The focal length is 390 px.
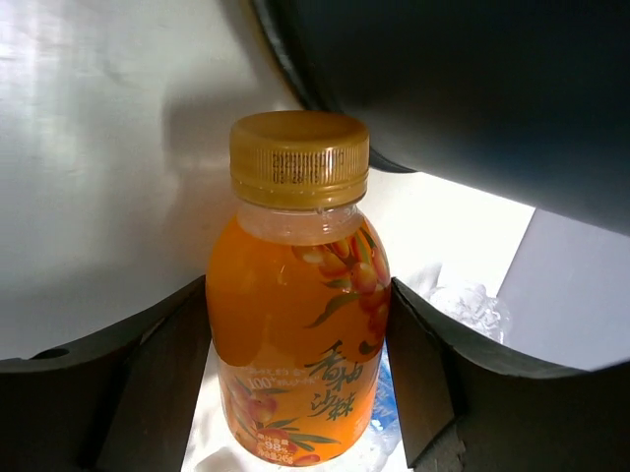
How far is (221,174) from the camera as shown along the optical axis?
133mm

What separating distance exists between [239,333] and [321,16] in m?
0.089

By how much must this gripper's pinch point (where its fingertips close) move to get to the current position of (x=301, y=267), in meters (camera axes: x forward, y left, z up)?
(-0.045, -0.003, 0.010)

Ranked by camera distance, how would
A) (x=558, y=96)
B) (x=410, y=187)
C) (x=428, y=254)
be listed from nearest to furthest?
(x=558, y=96) < (x=410, y=187) < (x=428, y=254)

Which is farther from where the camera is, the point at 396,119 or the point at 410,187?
the point at 410,187

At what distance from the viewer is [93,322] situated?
12.2cm

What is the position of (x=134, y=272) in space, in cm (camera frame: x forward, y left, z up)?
(12.5, 5.9, -1.0)

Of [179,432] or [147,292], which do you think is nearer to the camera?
[179,432]

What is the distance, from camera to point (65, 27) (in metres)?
0.088

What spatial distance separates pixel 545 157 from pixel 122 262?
0.404 feet

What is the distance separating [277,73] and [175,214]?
0.059 m

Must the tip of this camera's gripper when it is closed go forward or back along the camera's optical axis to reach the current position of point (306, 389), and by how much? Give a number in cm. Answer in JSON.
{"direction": "back", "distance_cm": 3.4}

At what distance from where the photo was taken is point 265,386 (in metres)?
0.116

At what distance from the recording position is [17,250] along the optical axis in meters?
0.100

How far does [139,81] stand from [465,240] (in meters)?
0.275

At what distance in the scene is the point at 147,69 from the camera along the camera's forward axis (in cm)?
10.3

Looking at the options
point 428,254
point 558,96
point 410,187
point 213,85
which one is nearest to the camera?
point 558,96

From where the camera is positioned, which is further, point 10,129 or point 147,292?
point 147,292

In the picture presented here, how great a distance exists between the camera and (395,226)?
0.753 ft

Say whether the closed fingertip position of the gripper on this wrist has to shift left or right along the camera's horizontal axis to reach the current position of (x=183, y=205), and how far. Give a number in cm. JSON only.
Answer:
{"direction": "left", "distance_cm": 3.7}

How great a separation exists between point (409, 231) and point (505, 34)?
177mm

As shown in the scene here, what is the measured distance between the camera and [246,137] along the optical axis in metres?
0.096

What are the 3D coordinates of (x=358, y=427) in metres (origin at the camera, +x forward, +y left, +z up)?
(0.134, -0.015, -0.065)

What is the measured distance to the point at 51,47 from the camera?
88mm

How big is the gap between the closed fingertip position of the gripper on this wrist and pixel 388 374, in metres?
0.091

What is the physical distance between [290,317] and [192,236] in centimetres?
5.2

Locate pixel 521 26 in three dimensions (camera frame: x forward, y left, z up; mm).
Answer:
(69, -37, 39)
